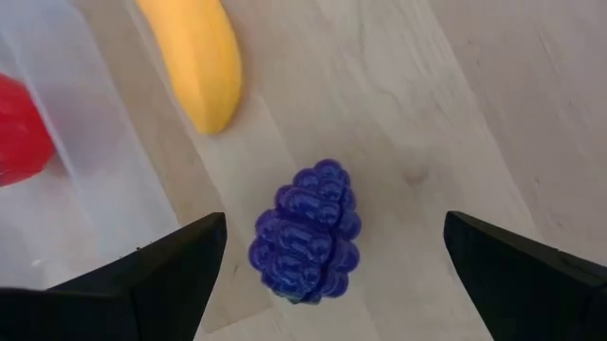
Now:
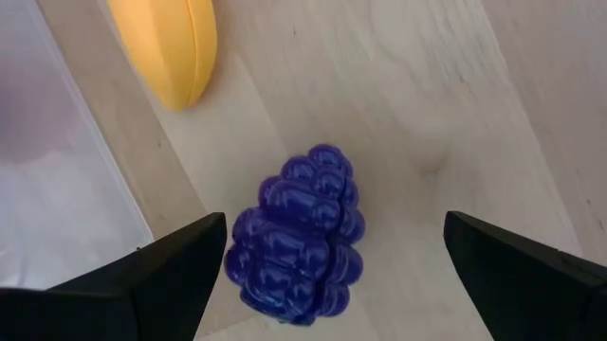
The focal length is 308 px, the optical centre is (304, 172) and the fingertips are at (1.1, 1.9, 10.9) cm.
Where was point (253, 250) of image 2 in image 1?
[271, 242]
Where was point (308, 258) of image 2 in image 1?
[315, 247]
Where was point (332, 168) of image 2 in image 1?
[333, 178]
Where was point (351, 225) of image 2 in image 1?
[349, 223]
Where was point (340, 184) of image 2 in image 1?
[340, 190]
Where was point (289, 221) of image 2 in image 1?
[300, 218]
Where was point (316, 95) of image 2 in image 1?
[320, 121]
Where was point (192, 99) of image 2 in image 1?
[220, 127]
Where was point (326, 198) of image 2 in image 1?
[329, 201]
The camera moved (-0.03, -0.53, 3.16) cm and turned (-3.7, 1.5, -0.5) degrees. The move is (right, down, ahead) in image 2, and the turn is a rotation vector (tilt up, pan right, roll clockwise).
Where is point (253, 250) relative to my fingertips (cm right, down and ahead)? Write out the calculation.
In image 1: (271, 242)
Lens distortion: small
Corrected for the turn = (271, 242) rotated by (3.7, -1.5, 0.5) degrees = (263, 221)
Parallax in y = 221 − 250 = -29 px
Pixels from centre = 221 − 172 = 49 px
Depth = (focal length × move down − pixels from centre × move ahead) ÷ parallax = (308 × (-0.53) − 49 × 3.16) ÷ (-29) = (-163.24 − 154.84) ÷ (-29) = -318.08 ÷ (-29) = 11.0 cm
Right of the camera = (x − centre x) × depth ÷ focal length = (253 − 304) × 11.0 ÷ 308 = -1.8 cm
Down from the camera = (y − centre y) × depth ÷ focal length = (250 − 172) × 11.0 ÷ 308 = 2.8 cm
From the fingertips = (right, down, depth) − fingertips = (-1.8, 2.8, 11.0) − (1.1, 1.9, 10.9) = (-2.9, 0.9, 0.1) cm
Would closing now pinch that exact spot? maybe
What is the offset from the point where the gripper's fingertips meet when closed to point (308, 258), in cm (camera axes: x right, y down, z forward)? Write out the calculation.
In image 1: (315, 247)
Lens distortion: small
Corrected for the turn = (315, 247) rotated by (3.7, -1.5, 0.5) degrees = (306, 226)
Parallax in y = 226 − 258 = -32 px
Pixels from centre = 226 − 172 = 54 px
Depth = (focal length × move down − pixels from centre × move ahead) ÷ parallax = (308 × (-0.53) − 54 × 3.16) ÷ (-32) = (-163.24 − 170.64) ÷ (-32) = -333.88 ÷ (-32) = 10.4 cm
Right of the camera = (x − centre x) × depth ÷ focal length = (308 − 304) × 10.4 ÷ 308 = 0.1 cm
Down from the camera = (y − centre y) × depth ÷ focal length = (258 − 172) × 10.4 ÷ 308 = 2.9 cm
From the fingertips = (right, down, depth) − fingertips = (0.1, 2.9, 10.4) − (1.1, 1.9, 10.9) = (-1.0, 1.0, -0.5) cm
Would closing now pinch that exact spot? yes
